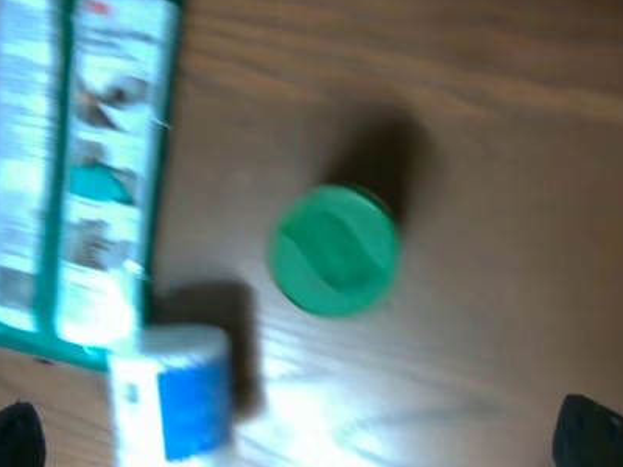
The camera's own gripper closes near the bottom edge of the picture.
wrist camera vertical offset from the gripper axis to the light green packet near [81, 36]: Up by 6.7cm
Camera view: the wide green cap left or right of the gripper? Right
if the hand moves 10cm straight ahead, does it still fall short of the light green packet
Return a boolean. True
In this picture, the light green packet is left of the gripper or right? Left
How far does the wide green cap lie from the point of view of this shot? 25.0cm
